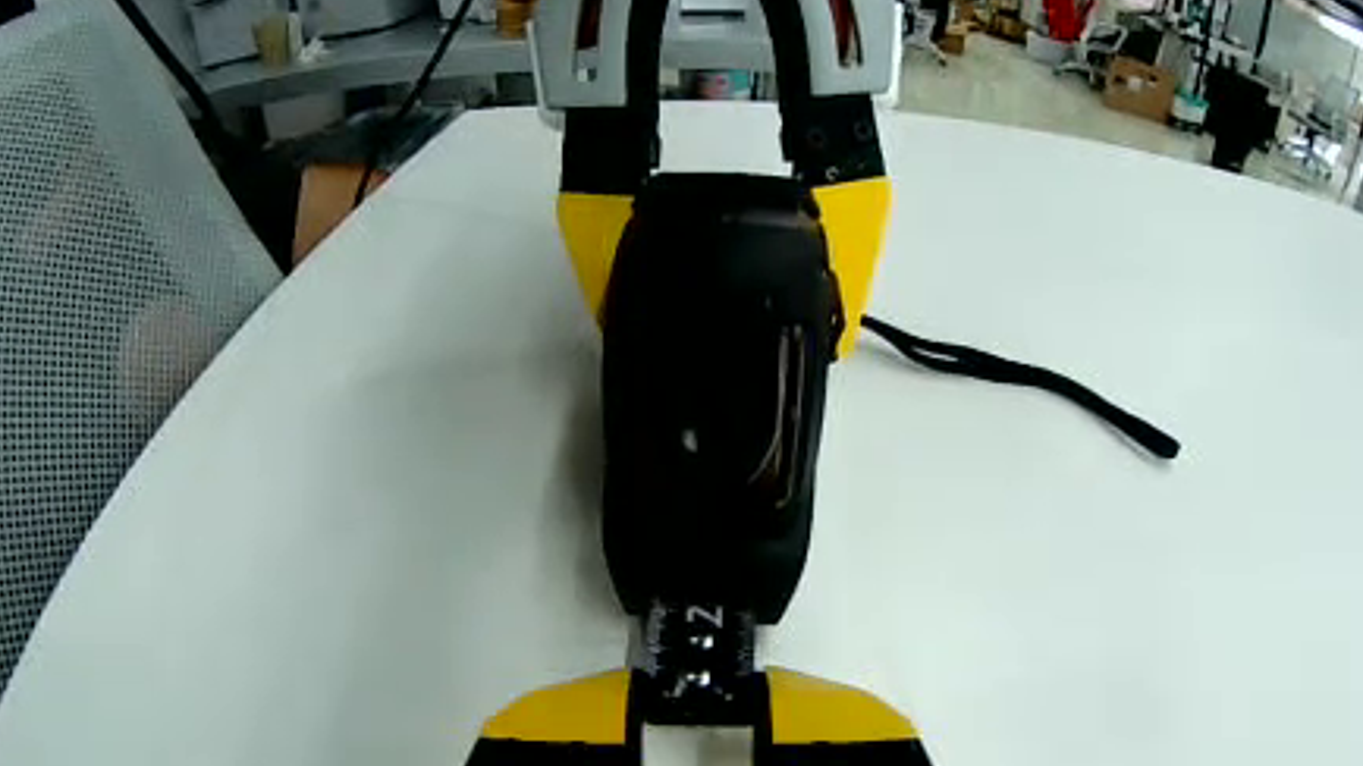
1. How far do you reckon the table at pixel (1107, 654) is from the case at pixel (717, 375)?
124mm
2. Set the gripper width for the case: how wide is it?
41mm
3. How long is the case, as best you can tell?
89mm
4. What is the depth value of the case?
117mm
